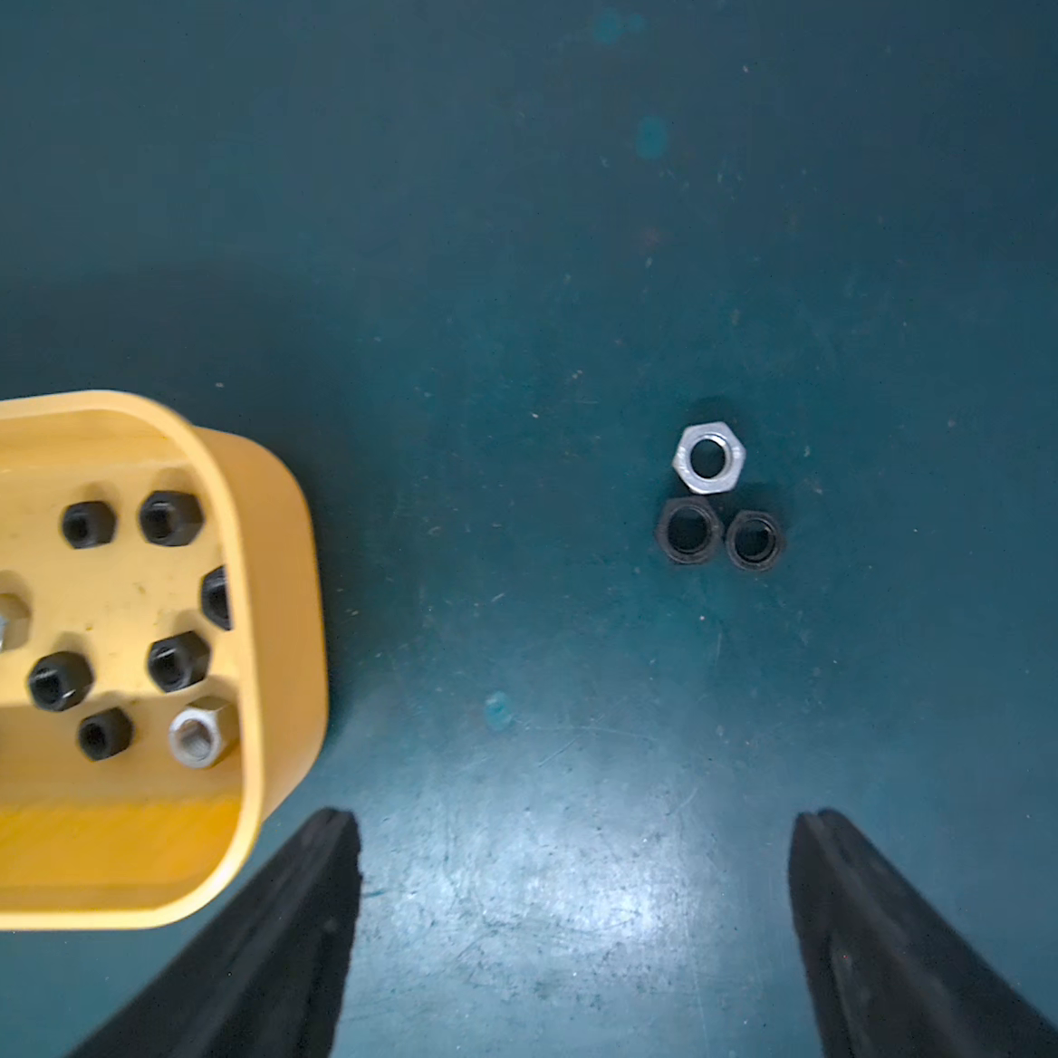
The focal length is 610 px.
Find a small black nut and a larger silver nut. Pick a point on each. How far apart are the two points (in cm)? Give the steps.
Small black nut: pixel (177, 663), depth ≈ 26.4 cm
Larger silver nut: pixel (202, 731), depth ≈ 26.2 cm
Gap in the image plane ≈ 2.9 cm
Depth gap = 26.4 - 26.2 = 0.2 cm
Total distance = sqrt(gap in the image plane^2 + depth gap^2) = sqrt(2.9^2 + 0.2^2) = 2.9 cm
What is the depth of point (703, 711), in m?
0.239
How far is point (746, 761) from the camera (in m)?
0.237
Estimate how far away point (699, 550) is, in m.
0.228
